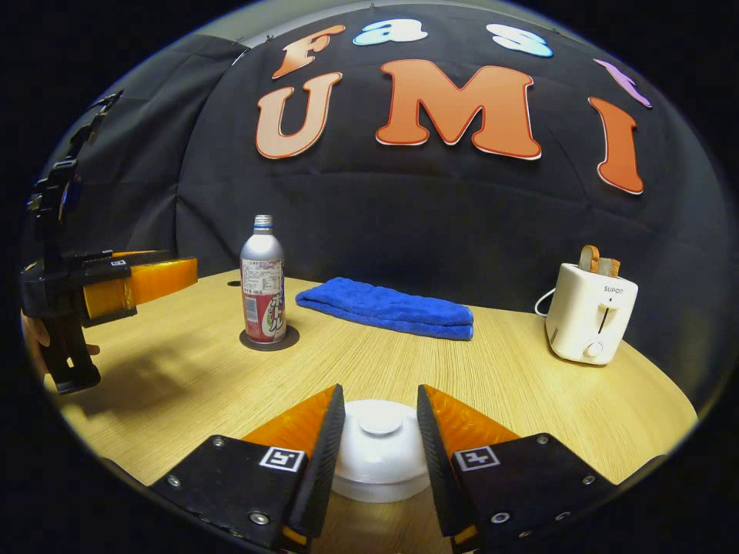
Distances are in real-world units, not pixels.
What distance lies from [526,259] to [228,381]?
0.642 m

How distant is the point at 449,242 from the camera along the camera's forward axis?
56.0cm

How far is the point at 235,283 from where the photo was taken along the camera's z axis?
26.00 inches

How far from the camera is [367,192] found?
1.901 feet

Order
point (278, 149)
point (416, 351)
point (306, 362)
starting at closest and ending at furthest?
point (306, 362) → point (416, 351) → point (278, 149)

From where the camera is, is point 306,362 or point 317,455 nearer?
point 317,455

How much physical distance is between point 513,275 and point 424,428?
54.2cm

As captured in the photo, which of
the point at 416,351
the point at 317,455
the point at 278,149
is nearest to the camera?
the point at 317,455

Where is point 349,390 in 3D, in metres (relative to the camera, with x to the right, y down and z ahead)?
(-0.024, 0.153, 0.265)

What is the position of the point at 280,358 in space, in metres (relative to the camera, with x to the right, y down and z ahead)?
(-0.130, 0.132, 0.323)

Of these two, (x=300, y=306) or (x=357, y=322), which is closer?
(x=357, y=322)

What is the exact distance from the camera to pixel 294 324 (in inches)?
17.67

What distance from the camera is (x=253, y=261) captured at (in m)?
0.313

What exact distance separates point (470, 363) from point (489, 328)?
0.177 m

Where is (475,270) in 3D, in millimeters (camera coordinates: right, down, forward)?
(258, -19, 563)

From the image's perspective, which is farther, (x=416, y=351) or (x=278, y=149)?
(x=278, y=149)

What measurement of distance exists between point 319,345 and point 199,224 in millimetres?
766

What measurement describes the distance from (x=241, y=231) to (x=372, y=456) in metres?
0.840

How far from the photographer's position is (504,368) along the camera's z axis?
31.5 centimetres

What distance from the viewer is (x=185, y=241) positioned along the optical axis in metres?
0.755

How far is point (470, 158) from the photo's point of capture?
0.469m

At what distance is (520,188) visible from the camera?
0.449m

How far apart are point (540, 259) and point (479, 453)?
581 millimetres
